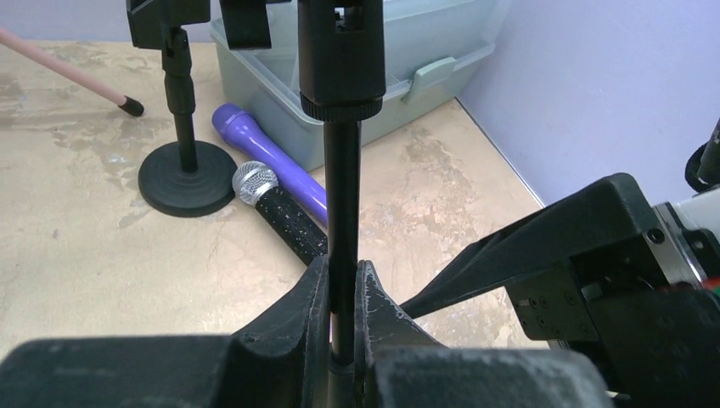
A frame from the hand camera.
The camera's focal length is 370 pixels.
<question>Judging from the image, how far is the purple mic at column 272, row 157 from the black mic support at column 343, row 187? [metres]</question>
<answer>0.362 metres</answer>
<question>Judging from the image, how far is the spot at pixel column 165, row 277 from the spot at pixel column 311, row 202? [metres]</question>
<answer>0.172 metres</answer>
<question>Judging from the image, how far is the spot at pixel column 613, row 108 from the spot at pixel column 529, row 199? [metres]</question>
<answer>0.174 metres</answer>
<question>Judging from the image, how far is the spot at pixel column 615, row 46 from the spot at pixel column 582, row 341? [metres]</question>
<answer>0.503 metres</answer>
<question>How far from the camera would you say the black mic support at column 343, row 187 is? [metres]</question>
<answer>0.107 metres</answer>
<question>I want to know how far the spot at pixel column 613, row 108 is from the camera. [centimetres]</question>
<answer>52.4 centimetres</answer>
